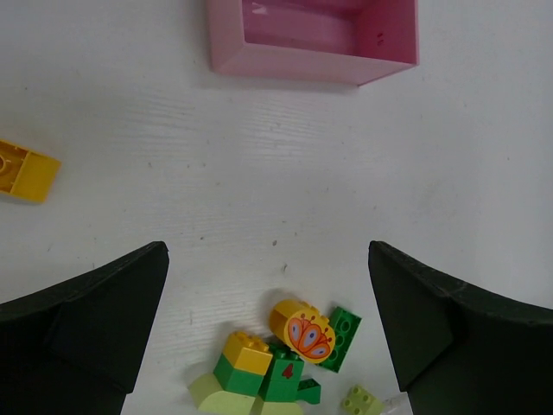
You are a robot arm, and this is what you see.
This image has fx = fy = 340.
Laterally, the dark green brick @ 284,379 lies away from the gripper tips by 11 mm to the right.
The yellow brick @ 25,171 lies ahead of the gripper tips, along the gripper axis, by 74 mm.
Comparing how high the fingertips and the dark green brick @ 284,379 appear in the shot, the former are higher.
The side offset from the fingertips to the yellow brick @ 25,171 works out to 156 mm to the left.
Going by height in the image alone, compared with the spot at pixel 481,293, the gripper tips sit higher.
